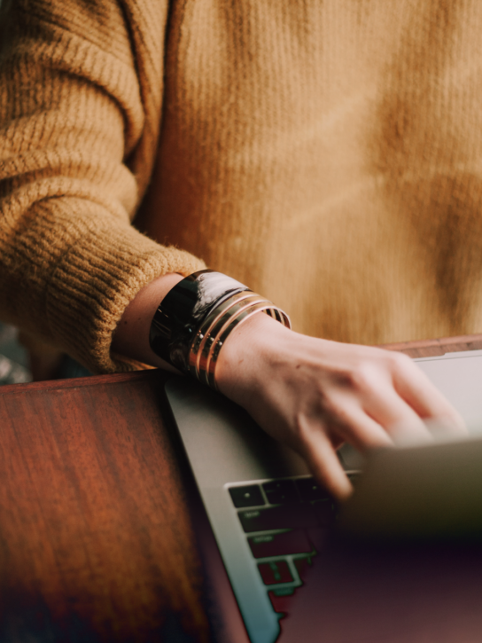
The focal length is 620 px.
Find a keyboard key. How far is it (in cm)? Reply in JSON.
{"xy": [279, 518], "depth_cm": 34.9}
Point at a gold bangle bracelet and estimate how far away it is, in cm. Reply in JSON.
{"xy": [221, 329], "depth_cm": 41.9}
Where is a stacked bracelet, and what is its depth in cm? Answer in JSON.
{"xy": [204, 321], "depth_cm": 41.8}
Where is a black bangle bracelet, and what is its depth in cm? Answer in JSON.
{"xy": [188, 313], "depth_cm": 42.4}
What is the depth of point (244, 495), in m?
0.359
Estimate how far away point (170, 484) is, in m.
0.374
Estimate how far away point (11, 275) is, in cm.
50.1
